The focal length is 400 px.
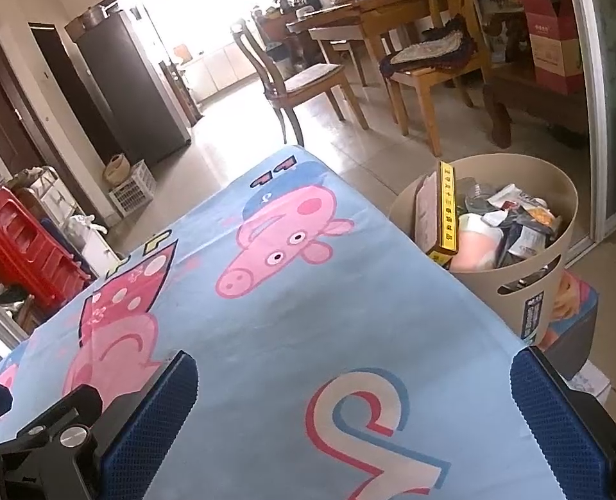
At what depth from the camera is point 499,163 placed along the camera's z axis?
44.6 cm

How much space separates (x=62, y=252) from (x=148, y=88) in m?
2.994

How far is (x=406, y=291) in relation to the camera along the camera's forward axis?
1.016 ft

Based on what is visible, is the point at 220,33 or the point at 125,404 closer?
the point at 125,404

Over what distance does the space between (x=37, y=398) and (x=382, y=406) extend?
49.4 centimetres

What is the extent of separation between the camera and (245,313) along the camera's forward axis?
38.1 cm

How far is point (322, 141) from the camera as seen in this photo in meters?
2.529

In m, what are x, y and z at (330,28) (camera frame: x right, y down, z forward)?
(0.113, -1.444, 2.277)

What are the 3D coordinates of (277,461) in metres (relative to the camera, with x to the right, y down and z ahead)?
(-0.025, 0.151, 0.252)

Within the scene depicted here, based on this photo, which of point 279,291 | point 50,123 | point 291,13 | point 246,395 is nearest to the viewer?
point 246,395

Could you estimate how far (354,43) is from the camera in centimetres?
304.5

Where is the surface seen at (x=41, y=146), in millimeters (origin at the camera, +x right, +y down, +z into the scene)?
(-2227, -829, 2620)

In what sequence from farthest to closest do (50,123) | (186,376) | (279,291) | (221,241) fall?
(50,123), (221,241), (279,291), (186,376)

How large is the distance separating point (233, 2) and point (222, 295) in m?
5.542

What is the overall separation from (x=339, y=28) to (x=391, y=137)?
2.561 ft

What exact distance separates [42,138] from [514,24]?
10.957 feet

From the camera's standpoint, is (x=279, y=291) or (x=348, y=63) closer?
(x=279, y=291)

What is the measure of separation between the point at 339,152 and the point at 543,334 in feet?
6.538

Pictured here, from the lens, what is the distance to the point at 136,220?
298.6 cm

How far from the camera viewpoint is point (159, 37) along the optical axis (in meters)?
4.486

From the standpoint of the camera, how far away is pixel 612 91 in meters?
0.712

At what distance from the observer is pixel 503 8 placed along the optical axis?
1363mm
